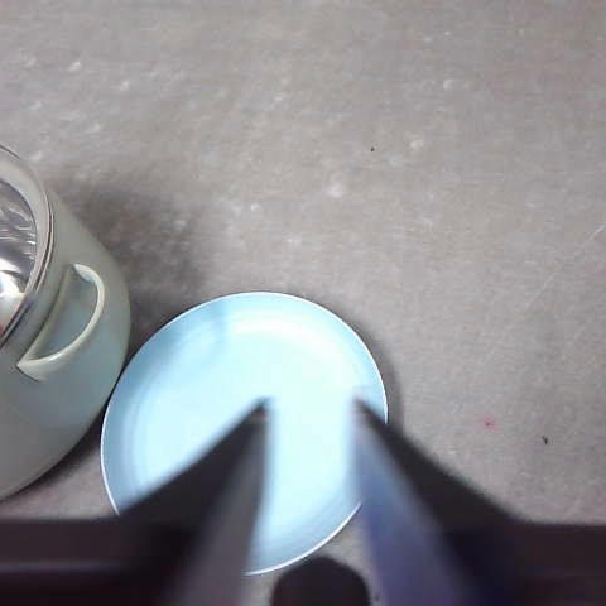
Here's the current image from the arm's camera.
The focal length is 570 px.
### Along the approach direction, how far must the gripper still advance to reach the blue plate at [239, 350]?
approximately 28.4 centimetres

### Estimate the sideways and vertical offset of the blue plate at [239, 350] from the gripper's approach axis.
left 5.6 centimetres, down 12.4 centimetres

